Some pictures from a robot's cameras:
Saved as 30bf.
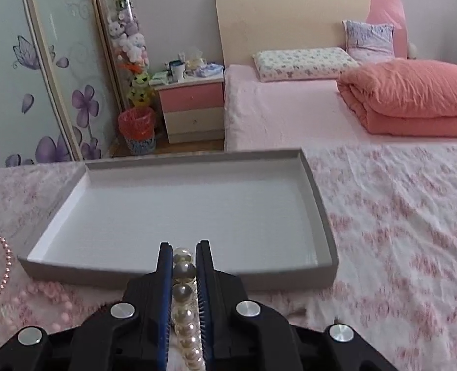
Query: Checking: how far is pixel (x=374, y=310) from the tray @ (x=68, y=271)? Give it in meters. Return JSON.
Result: {"result_m": 0.29}
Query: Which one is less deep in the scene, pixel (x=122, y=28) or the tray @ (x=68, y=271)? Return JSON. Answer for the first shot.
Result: {"result": "tray @ (x=68, y=271)"}
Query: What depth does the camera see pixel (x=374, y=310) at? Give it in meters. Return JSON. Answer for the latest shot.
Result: {"result_m": 0.23}
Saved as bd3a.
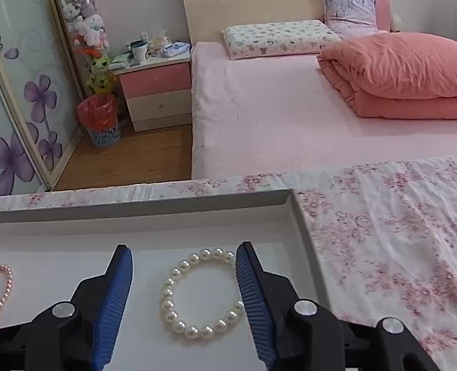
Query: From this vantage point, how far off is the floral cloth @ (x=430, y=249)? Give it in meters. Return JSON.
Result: {"result_m": 0.21}
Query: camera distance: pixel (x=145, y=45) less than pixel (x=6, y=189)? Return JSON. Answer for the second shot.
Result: {"result": false}
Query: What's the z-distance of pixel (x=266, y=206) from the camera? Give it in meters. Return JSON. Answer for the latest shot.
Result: {"result_m": 0.25}
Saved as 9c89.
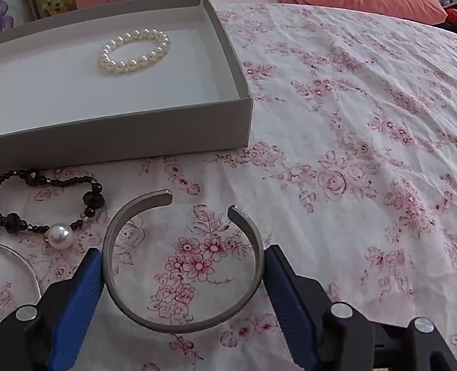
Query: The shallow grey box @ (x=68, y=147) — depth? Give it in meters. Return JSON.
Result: {"result_m": 0.15}
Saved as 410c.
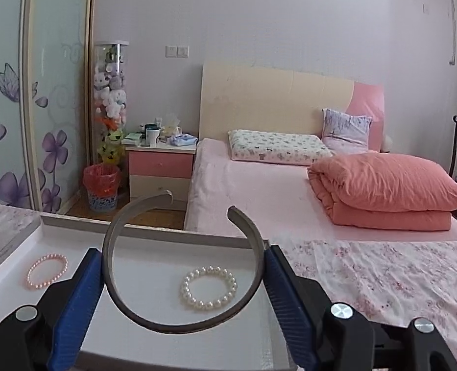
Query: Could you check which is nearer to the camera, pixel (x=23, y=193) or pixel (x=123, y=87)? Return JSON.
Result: {"result": "pixel (x=23, y=193)"}
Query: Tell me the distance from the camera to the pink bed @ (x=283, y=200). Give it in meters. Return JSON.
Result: {"result_m": 1.37}
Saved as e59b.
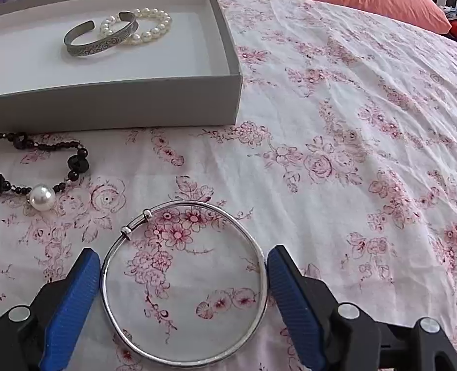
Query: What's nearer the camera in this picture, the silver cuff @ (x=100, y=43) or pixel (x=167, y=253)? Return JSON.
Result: {"result": "pixel (x=167, y=253)"}
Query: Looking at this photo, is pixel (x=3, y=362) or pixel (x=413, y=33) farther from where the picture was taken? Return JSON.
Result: {"result": "pixel (x=413, y=33)"}
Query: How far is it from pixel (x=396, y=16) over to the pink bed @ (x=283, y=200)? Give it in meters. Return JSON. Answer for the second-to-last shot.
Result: {"result_m": 2.03}
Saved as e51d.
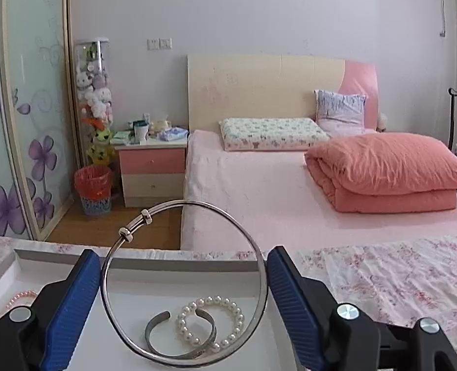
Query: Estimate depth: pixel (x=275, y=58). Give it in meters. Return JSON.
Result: {"result_m": 2.00}
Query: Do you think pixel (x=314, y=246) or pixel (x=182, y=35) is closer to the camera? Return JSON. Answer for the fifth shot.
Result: {"result": "pixel (x=314, y=246)"}
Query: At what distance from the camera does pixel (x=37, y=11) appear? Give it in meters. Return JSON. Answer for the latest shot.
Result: {"result_m": 1.34}
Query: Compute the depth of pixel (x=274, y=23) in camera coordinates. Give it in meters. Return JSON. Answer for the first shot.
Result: {"result_m": 1.91}
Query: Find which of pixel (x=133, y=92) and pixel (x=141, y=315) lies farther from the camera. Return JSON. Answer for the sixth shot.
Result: {"result": "pixel (x=133, y=92)"}
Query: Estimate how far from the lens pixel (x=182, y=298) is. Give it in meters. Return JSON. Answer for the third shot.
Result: {"result_m": 0.12}
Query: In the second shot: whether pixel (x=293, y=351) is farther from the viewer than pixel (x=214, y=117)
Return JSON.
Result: {"result": false}
